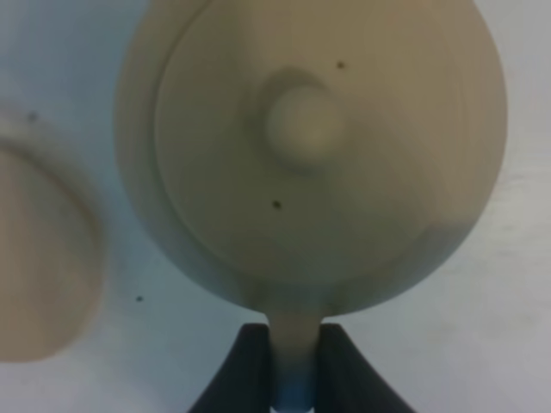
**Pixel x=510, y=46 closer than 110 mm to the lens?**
No

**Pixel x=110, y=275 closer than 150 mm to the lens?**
No

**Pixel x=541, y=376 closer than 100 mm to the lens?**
No

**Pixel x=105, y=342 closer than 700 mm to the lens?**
Yes

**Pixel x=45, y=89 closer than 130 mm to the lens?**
No

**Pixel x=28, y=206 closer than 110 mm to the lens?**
No

